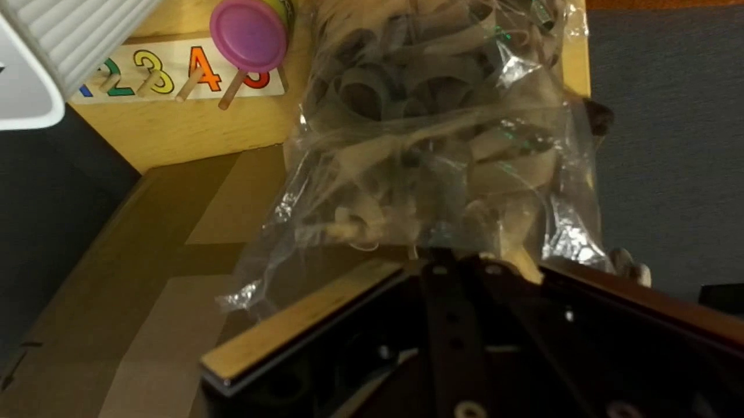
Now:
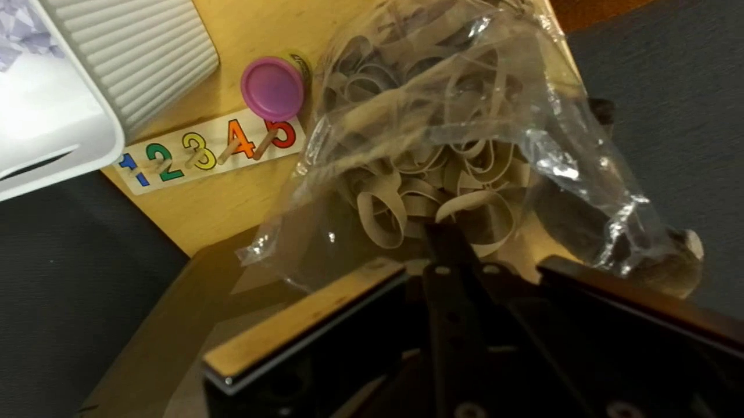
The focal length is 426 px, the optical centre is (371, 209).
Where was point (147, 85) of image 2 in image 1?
[91, 26]
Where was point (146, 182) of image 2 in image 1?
[89, 94]
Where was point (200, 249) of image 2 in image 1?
[152, 167]
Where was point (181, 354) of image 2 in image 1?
[131, 307]
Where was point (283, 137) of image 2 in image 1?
[255, 77]
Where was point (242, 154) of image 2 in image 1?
[205, 85]
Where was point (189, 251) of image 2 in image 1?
[140, 167]
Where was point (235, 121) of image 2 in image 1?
[199, 48]
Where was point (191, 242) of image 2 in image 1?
[142, 159]
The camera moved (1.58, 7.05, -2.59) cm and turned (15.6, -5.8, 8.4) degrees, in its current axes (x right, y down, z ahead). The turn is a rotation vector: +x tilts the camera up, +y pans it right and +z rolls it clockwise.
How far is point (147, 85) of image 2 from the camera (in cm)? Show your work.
In image 1: (91, 26)
Lens distortion: small
Corrected for the turn = (91, 26) rotated by (-15.6, 5.8, -8.4) degrees = (151, 192)
Shift in y = 192 - 85 = 107 px
Pixels from centre = 192 - 209 = -17 px
Depth = (focal length · move down - pixels from centre · move ahead) / shift = (426 · 7.05 - (-17) · (-2.59)) / 107 = (3003.3 - 44.03) / 107 = 2959.27 / 107 = 27.7 cm
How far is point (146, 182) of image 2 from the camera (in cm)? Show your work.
In image 1: (89, 94)
Lens distortion: small
Corrected for the turn = (89, 94) rotated by (-15.6, 5.8, -8.4) degrees = (148, 251)
Shift in y = 251 - 182 = 69 px
Pixels from centre = 251 - 209 = 42 px
Depth = (focal length · move down - pixels from centre · move ahead) / shift = (426 · 7.05 - 42 · (-2.59)) / 69 = (3003.3 - (-108.78)) / 69 = 3112.08 / 69 = 45.1 cm
